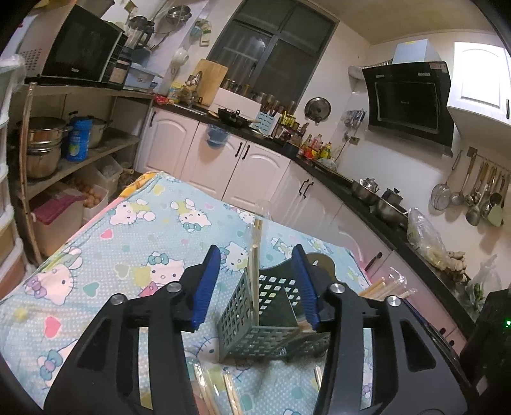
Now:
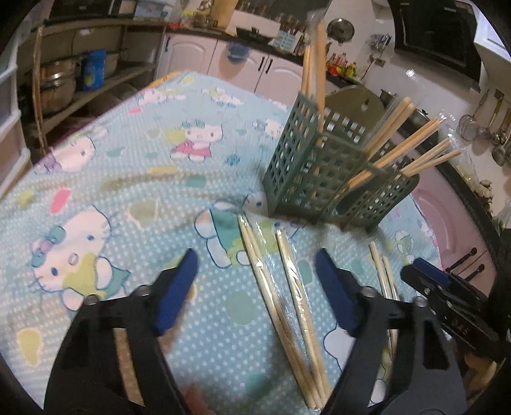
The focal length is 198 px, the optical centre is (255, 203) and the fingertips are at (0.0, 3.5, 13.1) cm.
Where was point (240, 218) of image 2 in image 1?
[194, 365]
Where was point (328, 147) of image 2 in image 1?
[262, 331]
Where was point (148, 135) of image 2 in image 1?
[117, 272]
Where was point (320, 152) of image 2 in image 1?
[255, 334]
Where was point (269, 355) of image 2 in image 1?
out of view
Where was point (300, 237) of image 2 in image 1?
[245, 377]
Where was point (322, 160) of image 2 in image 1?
[259, 336]
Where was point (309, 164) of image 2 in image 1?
[247, 339]
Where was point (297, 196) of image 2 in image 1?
[241, 351]
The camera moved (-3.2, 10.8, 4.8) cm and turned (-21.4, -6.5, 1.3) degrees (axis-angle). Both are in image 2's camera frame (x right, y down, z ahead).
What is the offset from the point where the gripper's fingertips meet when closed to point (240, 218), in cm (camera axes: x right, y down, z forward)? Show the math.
In image 1: (194, 365)
Lens distortion: too large to triangulate
Depth by eye ≈ 19.3 cm
Right of the camera = (x - centre x) * depth / focal length = (240 - 255) * 19.3 / 198 = -1.5 cm
Down from the camera = (y - centre y) * depth / focal length = (218 - 203) * 19.3 / 198 = 1.5 cm
Offset = (right, down, depth) - fingertips = (-1.5, 1.5, 19.3) - (0.0, 3.5, 13.1) = (-1.5, -2.0, 6.2) cm
Between the fingers? no
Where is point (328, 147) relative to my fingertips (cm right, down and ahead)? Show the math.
In image 1: (262, 331)
Lens distortion: too large to triangulate
Depth by eye ≈ 15.6 cm
Right of the camera ≈ 6.2 cm
Down from the camera ≈ -4.9 cm
Offset = (right, down, depth) - fingertips = (6.2, -4.9, 15.6) - (0.0, 3.5, 13.1) = (6.2, -8.4, 2.5) cm
Between the fingers? no
